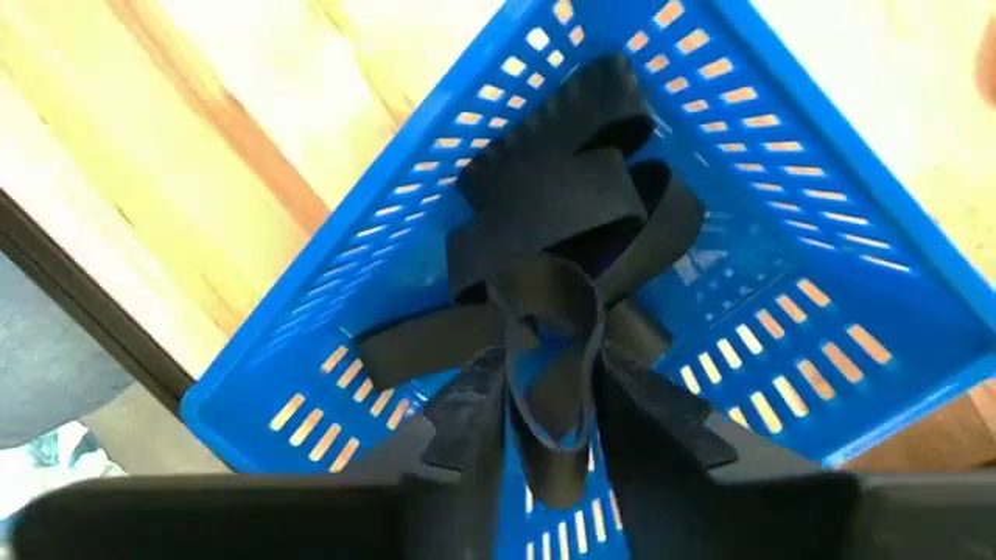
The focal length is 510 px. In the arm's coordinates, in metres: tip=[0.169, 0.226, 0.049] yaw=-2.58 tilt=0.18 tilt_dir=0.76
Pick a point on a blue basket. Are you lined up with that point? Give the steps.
Blue basket: at (825, 305)
Spot straight below the gripper: (571, 272)
Gap right in the image ≈ 0.067 m
Gap up in the image ≈ 0.003 m
Image right, in the arm's axes = (cos(yaw), sin(yaw)) = (cos(-2.58), sin(-2.58)) = (-0.846, -0.533)
Image up, in the arm's axes = (-sin(yaw), cos(yaw)) = (0.533, -0.846)
Move = gap right × image right + gap up × image up = 0.067 × (-0.846, -0.533) + 0.003 × (0.533, -0.846) = (-0.055, -0.038) m
New position = tip + move = (0.169, 0.226) + (-0.055, -0.038) = (0.114, 0.188) m
Distance to move = √((-0.055)² + (-0.038)²) = 0.067 m
Lined up (within 0.02 m)? 0.067 ≥ 0.02, so no
